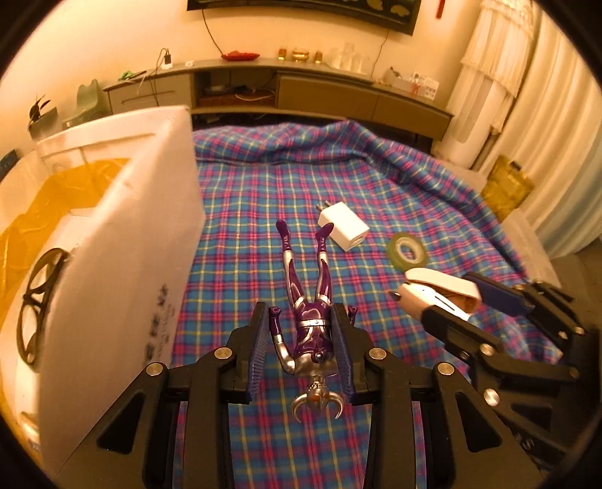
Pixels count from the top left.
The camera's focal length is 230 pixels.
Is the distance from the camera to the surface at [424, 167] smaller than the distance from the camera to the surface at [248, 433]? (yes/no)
No

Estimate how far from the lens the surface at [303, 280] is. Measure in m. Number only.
0.197

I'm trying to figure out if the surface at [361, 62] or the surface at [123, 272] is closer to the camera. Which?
surface at [123, 272]

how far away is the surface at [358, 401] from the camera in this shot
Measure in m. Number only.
0.061

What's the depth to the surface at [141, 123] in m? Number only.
0.130

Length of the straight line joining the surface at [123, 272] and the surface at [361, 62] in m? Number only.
1.625

